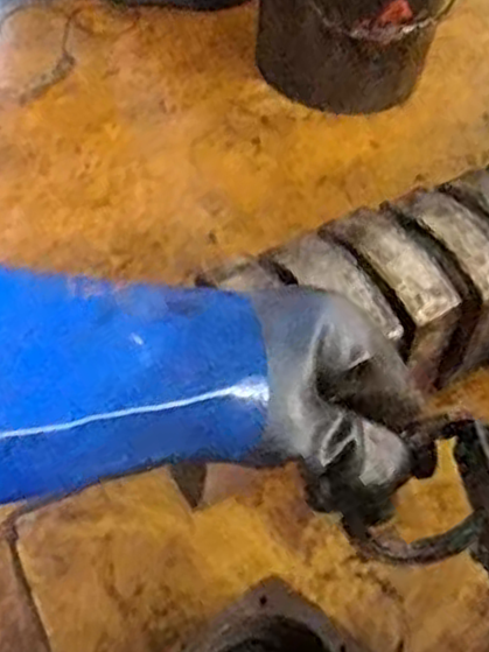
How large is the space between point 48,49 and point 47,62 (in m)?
0.033

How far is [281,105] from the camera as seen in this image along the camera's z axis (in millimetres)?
1309

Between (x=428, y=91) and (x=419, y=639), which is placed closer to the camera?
(x=419, y=639)

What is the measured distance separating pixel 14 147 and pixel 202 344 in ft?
3.145

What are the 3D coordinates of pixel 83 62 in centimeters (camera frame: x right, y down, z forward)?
(-26.3, -43.0, 135.5)

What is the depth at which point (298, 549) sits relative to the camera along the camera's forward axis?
879 mm

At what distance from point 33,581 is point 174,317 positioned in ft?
1.911

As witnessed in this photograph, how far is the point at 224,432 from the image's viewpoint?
13.38 inches

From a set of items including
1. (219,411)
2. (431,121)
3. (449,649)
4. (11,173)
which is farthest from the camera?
(431,121)

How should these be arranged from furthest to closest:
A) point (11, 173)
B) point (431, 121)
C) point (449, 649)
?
point (431, 121) > point (11, 173) > point (449, 649)

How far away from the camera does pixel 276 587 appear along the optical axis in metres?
0.749

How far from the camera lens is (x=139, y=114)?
49.99 inches

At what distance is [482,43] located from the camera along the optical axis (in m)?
1.455

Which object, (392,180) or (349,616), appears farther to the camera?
(392,180)

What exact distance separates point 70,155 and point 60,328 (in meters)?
0.939

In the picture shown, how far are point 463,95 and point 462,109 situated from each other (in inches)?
1.38

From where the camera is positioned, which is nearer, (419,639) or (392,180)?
(419,639)

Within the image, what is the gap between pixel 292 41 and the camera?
1258 mm

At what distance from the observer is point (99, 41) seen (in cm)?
139.4

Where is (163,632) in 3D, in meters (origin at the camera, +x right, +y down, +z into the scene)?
(-0.075, 0.283, 0.809)

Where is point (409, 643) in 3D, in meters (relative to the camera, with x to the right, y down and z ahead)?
(0.155, 0.299, 0.827)

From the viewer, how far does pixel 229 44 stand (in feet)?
4.584

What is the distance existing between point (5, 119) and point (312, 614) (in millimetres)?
855
